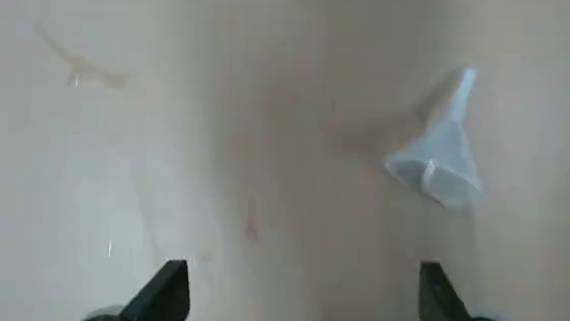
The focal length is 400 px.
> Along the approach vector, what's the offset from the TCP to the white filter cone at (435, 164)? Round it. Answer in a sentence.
The approach depth from the fingertips to the white filter cone at (435, 164) is about 27 centimeters.
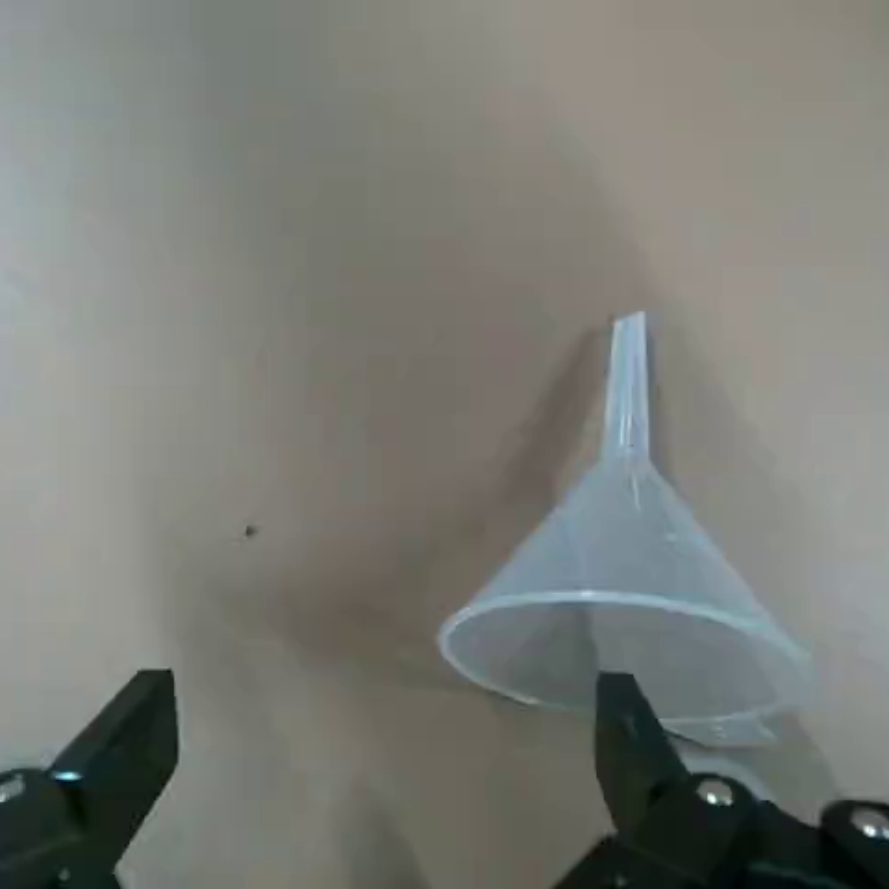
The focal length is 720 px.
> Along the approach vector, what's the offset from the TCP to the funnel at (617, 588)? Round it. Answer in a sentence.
The approach depth from the fingertips to the funnel at (617, 588) is about 4 centimeters.
